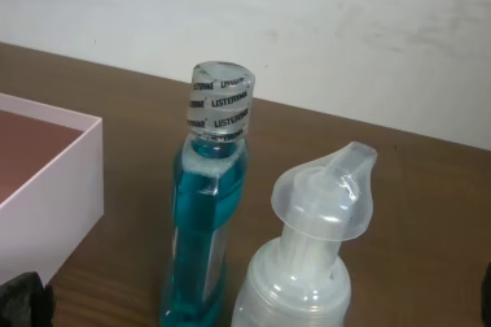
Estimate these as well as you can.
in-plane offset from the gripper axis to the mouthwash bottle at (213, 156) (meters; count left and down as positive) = (+0.018, +0.023)
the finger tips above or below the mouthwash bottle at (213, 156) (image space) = below
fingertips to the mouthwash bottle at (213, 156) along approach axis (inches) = 4.5
